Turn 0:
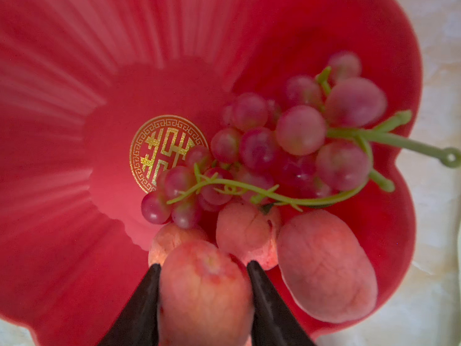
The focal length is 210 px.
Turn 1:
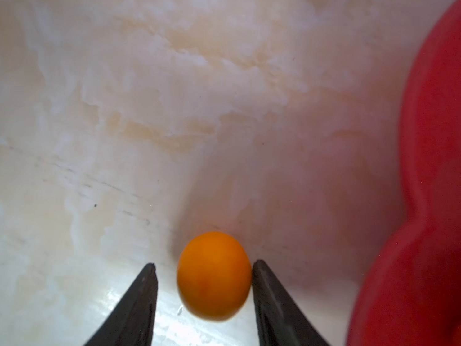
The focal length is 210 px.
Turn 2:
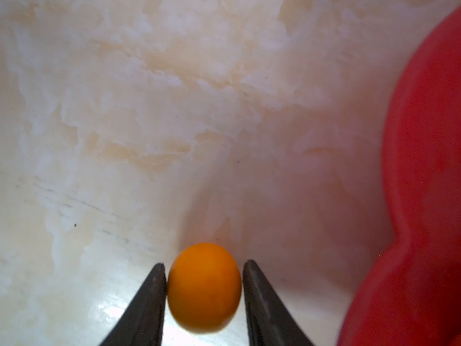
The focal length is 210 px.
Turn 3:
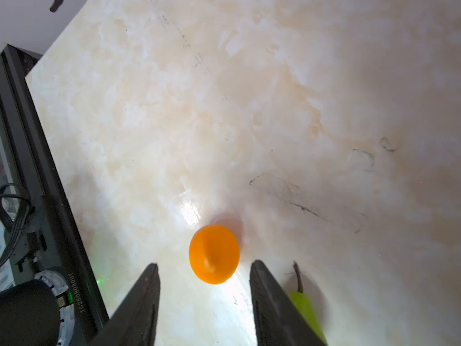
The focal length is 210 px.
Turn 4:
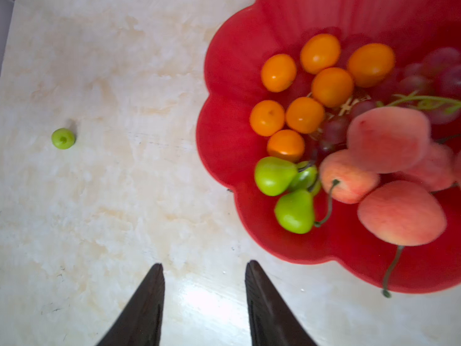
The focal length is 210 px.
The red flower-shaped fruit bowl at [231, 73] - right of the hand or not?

Yes.

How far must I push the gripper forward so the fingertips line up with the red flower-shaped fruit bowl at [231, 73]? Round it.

About 16 centimeters, forward only.

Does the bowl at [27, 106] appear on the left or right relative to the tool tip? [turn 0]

Confirmed: left.

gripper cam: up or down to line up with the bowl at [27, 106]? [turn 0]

Direction: up.

